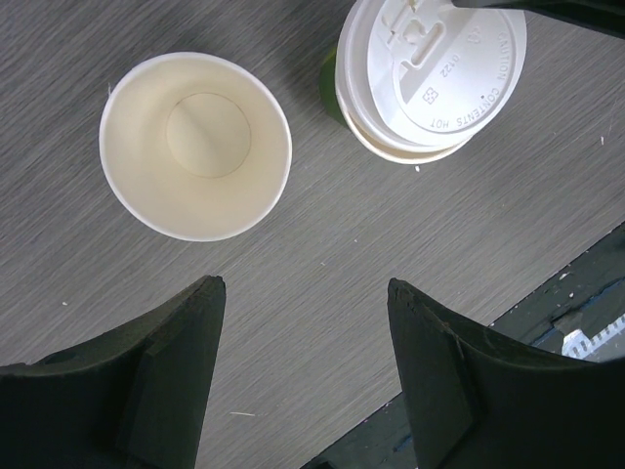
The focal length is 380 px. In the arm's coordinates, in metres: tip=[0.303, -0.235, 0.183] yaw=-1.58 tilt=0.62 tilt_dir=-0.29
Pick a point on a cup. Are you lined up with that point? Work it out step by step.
Cup: at (196, 147)
Where the gripper would land if lowered vertically: (266, 200)
Error right in the picture: about -0.050 m
Error up in the picture: about 0.044 m
Picture right, in the arm's axes = (cos(yaw), sin(yaw)) = (cos(-1.58), sin(-1.58)) = (-0.009, -1.000)
Picture up, in the arm's axes = (-sin(yaw), cos(yaw)) = (1.000, -0.009)
Move = error right * picture right + error up * picture up = -0.050 * (-0.009, -1.000) + 0.044 * (1.000, -0.009) = (0.044, 0.050) m
Goal = tip + move = (0.303, -0.235) + (0.044, 0.050) = (0.347, -0.185) m
Length of the move = sqrt(0.044^2 + 0.050^2) = 0.067 m
Lined up (within 0.02 m)? 0.067 >= 0.02, so no
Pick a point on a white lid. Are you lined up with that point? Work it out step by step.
White lid: at (445, 63)
Where the gripper would land if lowered vertically: (266, 200)
Error right in the picture: about 0.073 m
Error up in the picture: about 0.087 m
Picture right, in the arm's axes = (cos(yaw), sin(yaw)) = (cos(-1.58), sin(-1.58)) = (-0.009, -1.000)
Picture up, in the arm's axes = (-sin(yaw), cos(yaw)) = (1.000, -0.009)
Move = error right * picture right + error up * picture up = 0.073 * (-0.009, -1.000) + 0.087 * (1.000, -0.009) = (0.086, -0.074) m
Goal = tip + move = (0.303, -0.235) + (0.086, -0.074) = (0.389, -0.309) m
Length of the move = sqrt(0.086^2 + (-0.074)^2) = 0.113 m
Lined up (within 0.02 m)? 0.113 >= 0.02, so no
